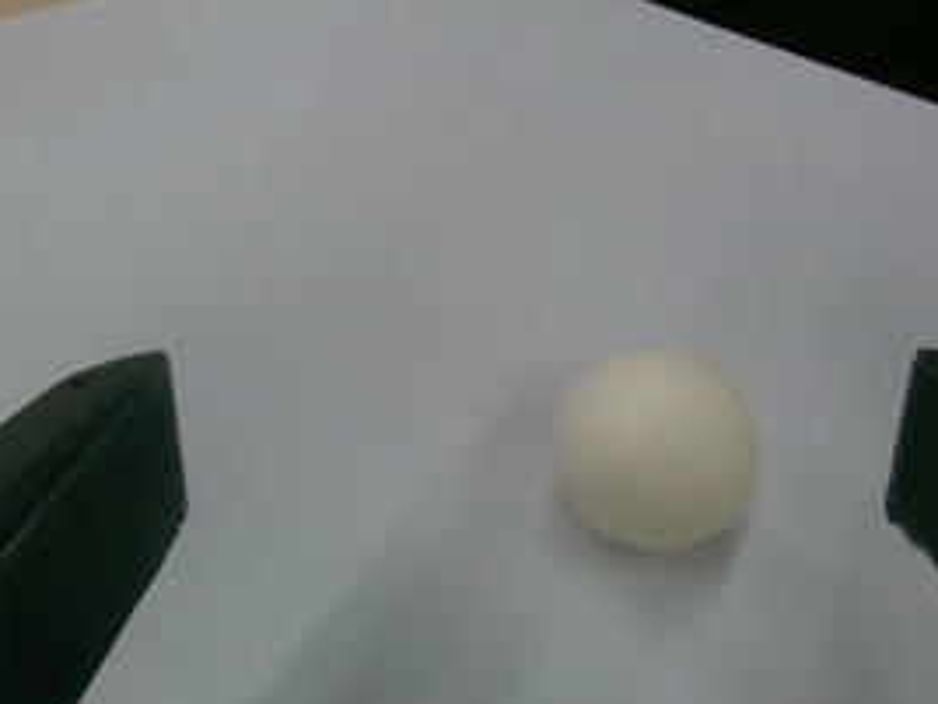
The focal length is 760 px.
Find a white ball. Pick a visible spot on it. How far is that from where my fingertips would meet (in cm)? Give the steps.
Where the fingertips would meet: pixel (519, 383), depth ≈ 11.4 cm
White ball: pixel (659, 432), depth ≈ 13.7 cm
Forward = object depth - fingertip depth = 13.7 - 11.4 = 2.3 cm
Right of the fingertips ≈ 2.7 cm
Down from the fingertips ≈ 1.0 cm
Total distance = √(forward² + right² + down²) = √(2.3² + 2.7² + 1.0²) = 3.7 cm
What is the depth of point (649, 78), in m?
0.314
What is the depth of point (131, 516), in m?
0.072
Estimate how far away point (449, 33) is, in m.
0.324
